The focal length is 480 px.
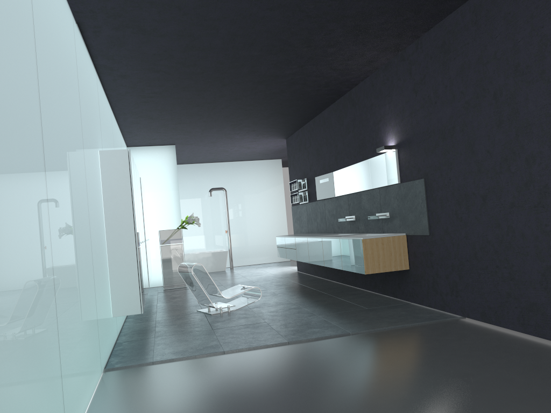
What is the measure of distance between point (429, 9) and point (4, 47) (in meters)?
4.81

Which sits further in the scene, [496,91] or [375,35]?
[375,35]

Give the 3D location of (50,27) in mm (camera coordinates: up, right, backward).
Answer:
(1507, -1789, -3799)

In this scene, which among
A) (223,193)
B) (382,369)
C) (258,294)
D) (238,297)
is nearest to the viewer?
(382,369)

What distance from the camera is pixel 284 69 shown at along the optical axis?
7.44 meters

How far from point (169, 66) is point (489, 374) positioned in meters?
5.59

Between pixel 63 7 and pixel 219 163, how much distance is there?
12.6 meters

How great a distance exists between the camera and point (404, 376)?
13.6ft

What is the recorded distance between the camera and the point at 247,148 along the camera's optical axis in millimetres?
14567

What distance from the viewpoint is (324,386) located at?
4.08m

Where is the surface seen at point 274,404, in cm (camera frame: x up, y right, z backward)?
(-148, -1, -376)

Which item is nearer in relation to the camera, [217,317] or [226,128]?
[217,317]

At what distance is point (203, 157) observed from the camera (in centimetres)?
1573

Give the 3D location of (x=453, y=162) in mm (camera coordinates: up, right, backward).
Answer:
(695, 2256, -6052)

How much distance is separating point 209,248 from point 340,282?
24.8 ft

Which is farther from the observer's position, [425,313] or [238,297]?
[238,297]

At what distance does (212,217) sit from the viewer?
16917mm

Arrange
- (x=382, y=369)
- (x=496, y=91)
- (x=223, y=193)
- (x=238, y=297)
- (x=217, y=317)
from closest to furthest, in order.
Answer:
(x=382, y=369), (x=496, y=91), (x=217, y=317), (x=238, y=297), (x=223, y=193)

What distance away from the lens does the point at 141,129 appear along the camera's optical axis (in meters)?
10.7

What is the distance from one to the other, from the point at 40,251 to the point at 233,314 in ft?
16.6

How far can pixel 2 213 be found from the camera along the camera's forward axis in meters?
2.27

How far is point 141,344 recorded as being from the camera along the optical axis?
6157mm

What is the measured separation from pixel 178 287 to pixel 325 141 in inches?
204
